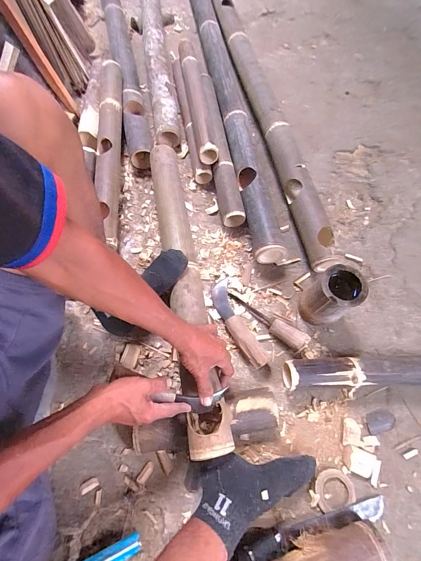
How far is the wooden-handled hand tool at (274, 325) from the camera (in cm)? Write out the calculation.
Opposite edges: (228, 294), (310, 341)
True size across the view ≈ 22.0 cm
Apparent size = sqrt((310 - 228)^2 + (341 - 294)^2) = 95 px
Focal length ≈ 280 px
Distance = focal length * true size / apparent size = 280 * 22.0 / 95 = 64.8 cm
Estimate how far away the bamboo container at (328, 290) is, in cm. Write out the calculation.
Opposite edges: (300, 315), (361, 274)
True size across the view ≈ 17.0 cm
Apparent size = sqrt((361 - 300)^2 + (315 - 274)^2) = 73 px
Distance = focal length * true size / apparent size = 280 * 17.0 / 73 = 65.2 cm
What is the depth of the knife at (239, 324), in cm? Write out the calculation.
Opposite edges: (216, 283), (260, 368)
True size across the view ≈ 22.5 cm
Apparent size = sqrt((260 - 216)^2 + (368 - 283)^2) = 96 px
Distance = focal length * true size / apparent size = 280 * 22.5 / 96 = 65.6 cm
